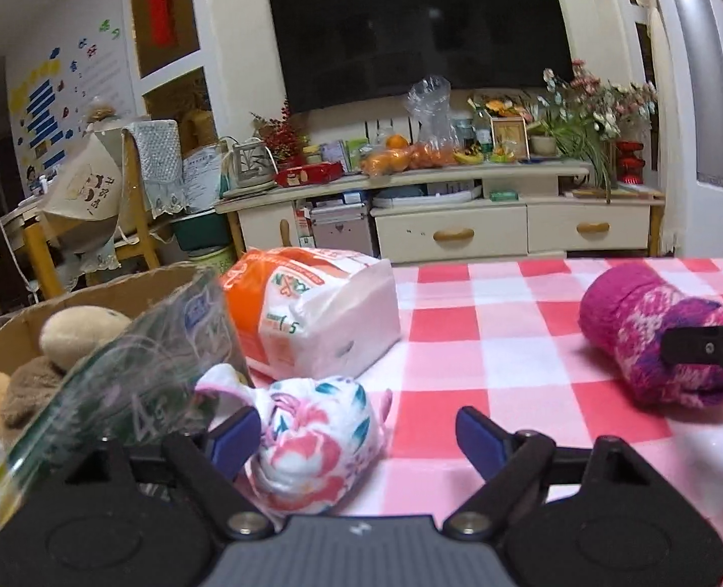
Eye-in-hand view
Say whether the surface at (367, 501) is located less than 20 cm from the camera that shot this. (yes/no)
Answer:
Yes
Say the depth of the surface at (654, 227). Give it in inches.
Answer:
43
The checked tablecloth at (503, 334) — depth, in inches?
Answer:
10
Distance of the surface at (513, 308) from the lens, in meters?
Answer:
0.29
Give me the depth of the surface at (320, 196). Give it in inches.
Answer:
52
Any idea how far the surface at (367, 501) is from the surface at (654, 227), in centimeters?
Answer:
148
